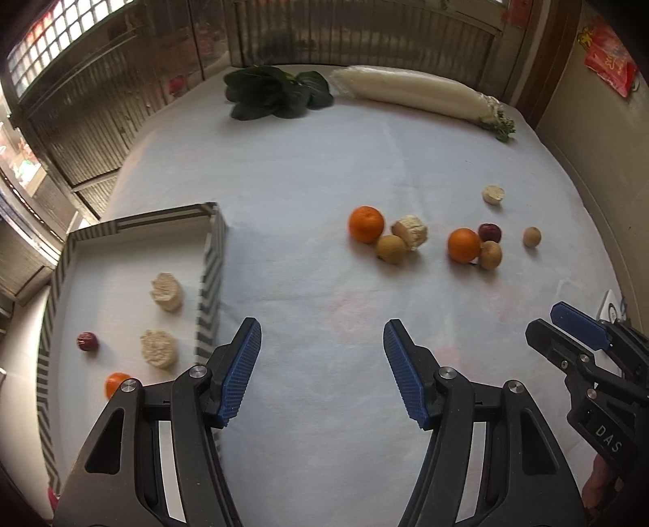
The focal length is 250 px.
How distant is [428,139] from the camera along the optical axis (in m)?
0.304

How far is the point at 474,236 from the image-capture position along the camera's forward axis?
0.637 feet

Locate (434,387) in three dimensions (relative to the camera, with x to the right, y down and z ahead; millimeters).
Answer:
(38, 41, 70)

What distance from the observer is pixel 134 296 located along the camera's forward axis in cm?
19.0

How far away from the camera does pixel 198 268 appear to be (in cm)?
20.6

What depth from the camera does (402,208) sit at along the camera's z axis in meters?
0.241

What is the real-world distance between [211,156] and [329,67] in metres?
0.357

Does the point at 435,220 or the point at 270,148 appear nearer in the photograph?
the point at 435,220

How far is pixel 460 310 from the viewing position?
0.191 m

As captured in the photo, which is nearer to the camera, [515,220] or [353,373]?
[353,373]

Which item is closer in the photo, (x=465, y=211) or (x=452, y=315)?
(x=452, y=315)

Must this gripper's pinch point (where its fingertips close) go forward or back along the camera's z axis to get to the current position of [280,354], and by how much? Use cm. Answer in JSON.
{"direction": "forward", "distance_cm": 4.5}

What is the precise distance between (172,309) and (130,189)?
0.707 feet

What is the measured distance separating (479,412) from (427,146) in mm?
331

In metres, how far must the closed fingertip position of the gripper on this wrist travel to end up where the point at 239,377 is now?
0.057

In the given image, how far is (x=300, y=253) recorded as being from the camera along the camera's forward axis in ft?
0.705

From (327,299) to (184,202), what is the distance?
0.192 meters

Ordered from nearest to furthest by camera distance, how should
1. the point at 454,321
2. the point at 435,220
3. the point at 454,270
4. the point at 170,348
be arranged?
1. the point at 170,348
2. the point at 454,321
3. the point at 454,270
4. the point at 435,220

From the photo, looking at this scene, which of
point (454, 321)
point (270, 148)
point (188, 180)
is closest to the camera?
point (454, 321)

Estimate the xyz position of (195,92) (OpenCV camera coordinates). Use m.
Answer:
(-0.265, -0.364, 0.384)

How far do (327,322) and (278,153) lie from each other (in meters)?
0.209

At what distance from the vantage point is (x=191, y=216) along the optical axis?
205 millimetres

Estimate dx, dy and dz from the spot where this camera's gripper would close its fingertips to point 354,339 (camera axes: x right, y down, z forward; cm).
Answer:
(2.5, 2.1, 5.1)

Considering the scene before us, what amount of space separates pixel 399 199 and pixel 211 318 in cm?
20.9

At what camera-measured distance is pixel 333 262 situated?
0.211 meters

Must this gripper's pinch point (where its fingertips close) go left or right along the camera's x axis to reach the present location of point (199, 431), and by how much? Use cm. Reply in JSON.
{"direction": "left", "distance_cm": 3.2}

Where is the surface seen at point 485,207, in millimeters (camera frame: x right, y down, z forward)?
(197, -69, 248)
